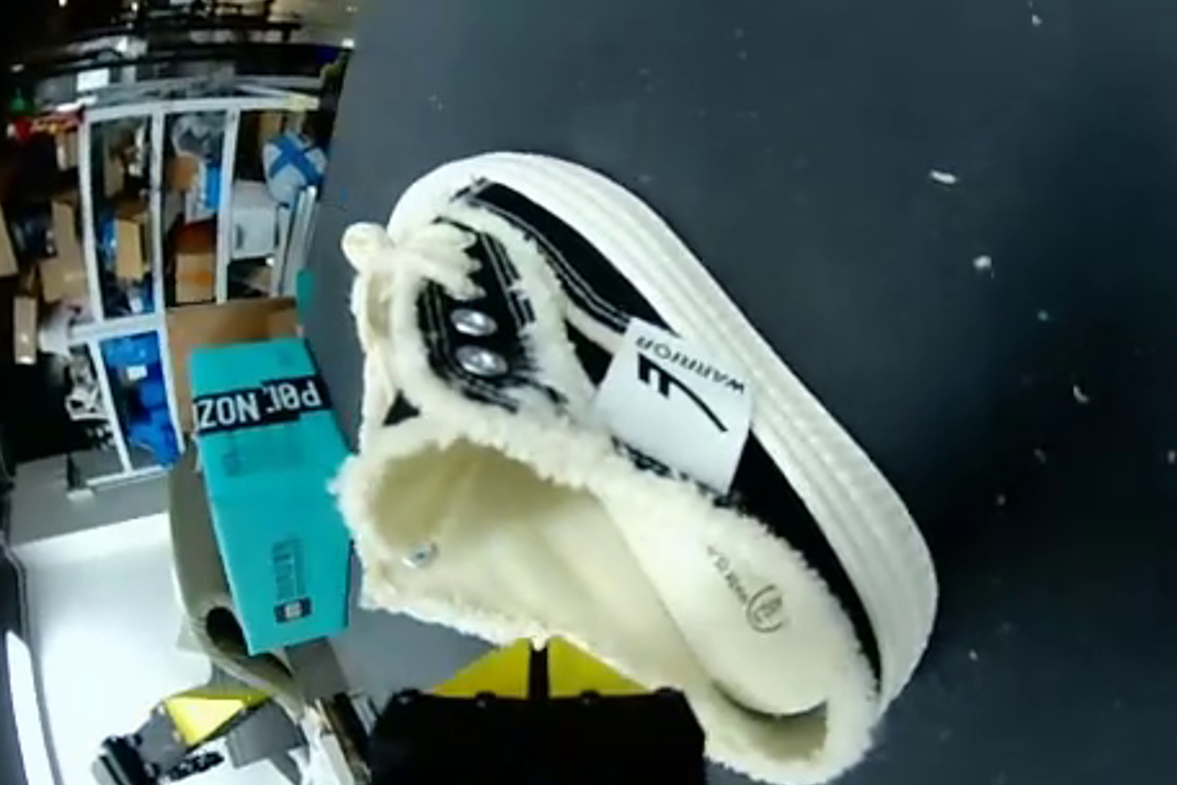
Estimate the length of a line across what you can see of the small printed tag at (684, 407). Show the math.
Physical span ≈ 3.4 cm
Edges: (610, 370), (744, 437)
Span in the image = √((744 − 610)² + (437 − 370)²) = 150 px
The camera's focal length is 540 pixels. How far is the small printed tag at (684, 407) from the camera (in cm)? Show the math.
Depth = focal length × physical span ÷ span in the image = 540 × 3.4 ÷ 150 = 12.2 cm
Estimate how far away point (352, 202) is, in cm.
41.0
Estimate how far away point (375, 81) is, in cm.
35.1
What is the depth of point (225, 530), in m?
0.444
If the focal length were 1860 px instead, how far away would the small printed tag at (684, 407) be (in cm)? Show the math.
Depth = focal length × physical span ÷ span in the image = 1860 × 3.4 ÷ 150 = 42.2 cm
